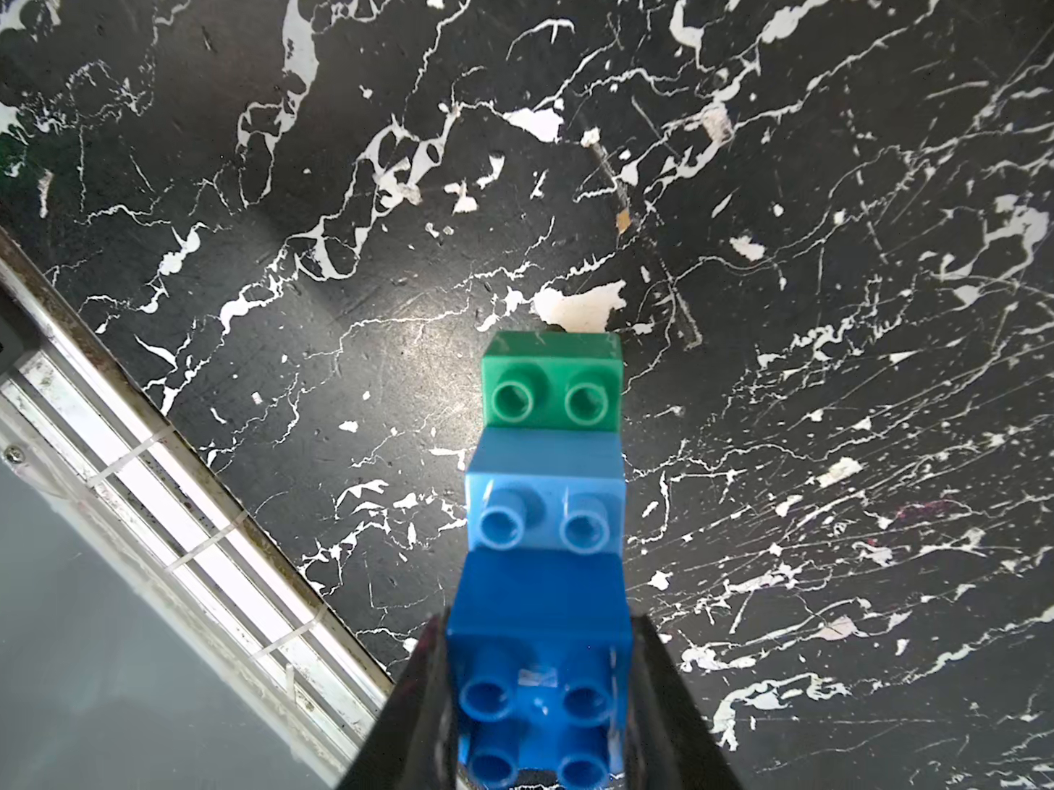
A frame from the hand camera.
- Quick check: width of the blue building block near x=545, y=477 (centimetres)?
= 3.2
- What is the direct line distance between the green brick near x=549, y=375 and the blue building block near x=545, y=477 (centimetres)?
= 2.5
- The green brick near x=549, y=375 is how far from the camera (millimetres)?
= 113
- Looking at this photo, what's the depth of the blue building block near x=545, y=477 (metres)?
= 0.097
